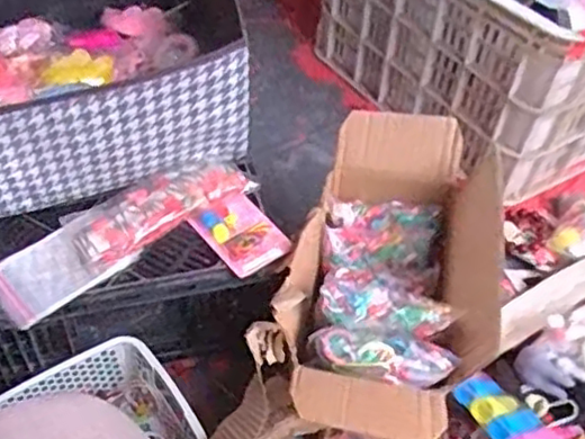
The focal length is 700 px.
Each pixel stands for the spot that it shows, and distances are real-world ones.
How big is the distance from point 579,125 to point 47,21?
2.509 feet

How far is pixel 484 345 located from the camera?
0.703 metres

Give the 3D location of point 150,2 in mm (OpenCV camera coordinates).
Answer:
(-202, -306, 986)

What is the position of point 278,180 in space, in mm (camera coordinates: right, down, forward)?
(-26, -62, 1160)

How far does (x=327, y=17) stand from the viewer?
51.39 inches

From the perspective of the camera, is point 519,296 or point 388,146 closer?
point 388,146

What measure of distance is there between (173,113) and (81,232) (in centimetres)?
17.9

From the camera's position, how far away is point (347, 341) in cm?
72.5

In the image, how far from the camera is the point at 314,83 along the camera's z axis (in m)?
1.341

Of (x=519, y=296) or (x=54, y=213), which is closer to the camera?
(x=54, y=213)

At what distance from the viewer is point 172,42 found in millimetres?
915

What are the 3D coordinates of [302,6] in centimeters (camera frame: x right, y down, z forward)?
(1.4, -49.3, 168.6)

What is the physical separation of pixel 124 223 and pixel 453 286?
1.211 ft

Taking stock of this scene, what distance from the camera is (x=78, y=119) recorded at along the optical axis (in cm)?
73.0

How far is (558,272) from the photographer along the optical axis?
1035 millimetres

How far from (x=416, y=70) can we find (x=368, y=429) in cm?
68.4

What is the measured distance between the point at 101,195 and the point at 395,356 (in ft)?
1.297

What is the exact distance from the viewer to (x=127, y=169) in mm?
831

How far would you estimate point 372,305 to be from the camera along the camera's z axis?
748 millimetres

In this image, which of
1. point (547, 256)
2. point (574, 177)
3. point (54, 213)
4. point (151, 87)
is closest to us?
point (151, 87)

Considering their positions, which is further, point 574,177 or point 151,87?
point 574,177

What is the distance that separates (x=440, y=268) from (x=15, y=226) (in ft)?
1.670

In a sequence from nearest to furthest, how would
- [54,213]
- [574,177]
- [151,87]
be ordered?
1. [151,87]
2. [54,213]
3. [574,177]
